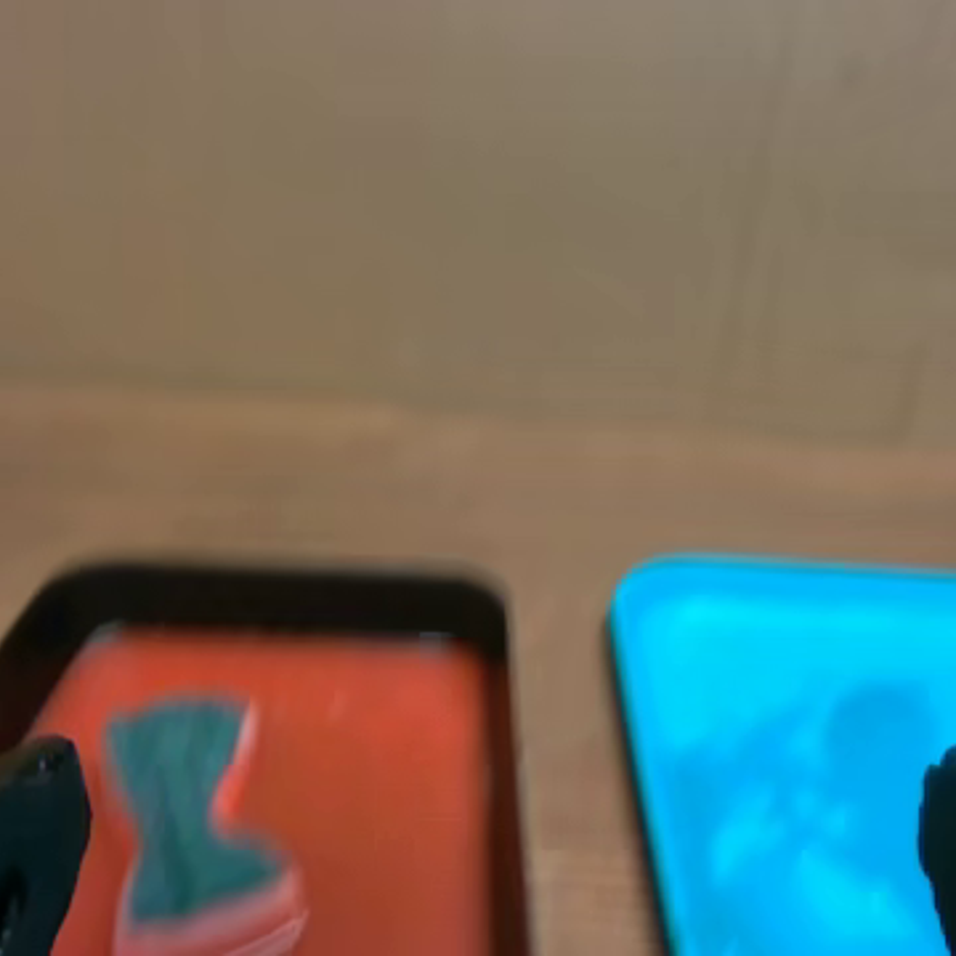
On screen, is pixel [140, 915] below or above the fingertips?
Below.
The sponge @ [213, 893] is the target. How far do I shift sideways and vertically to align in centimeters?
Left by 8.1 cm / down by 13.7 cm.
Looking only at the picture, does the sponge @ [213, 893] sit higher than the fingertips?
No.
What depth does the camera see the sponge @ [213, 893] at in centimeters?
About 24.0 cm.
